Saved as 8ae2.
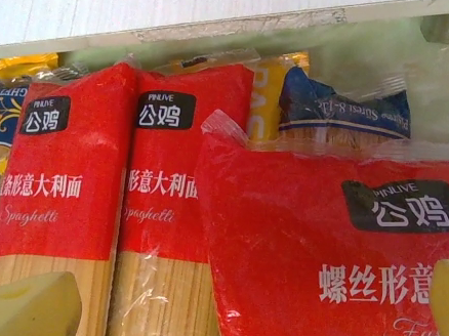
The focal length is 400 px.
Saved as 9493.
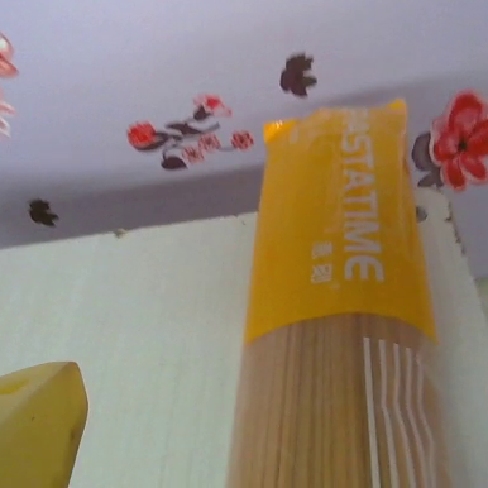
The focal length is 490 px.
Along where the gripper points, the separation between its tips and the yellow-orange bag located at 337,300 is 8.7 cm.
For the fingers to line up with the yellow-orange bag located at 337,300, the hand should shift 2.1 cm to the right.
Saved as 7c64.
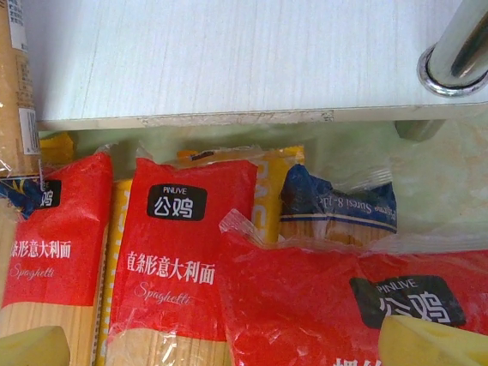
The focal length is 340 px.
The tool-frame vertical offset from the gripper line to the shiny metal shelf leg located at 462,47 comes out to 7.5 cm up.
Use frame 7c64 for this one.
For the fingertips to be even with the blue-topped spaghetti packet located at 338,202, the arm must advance 10.2 cm.
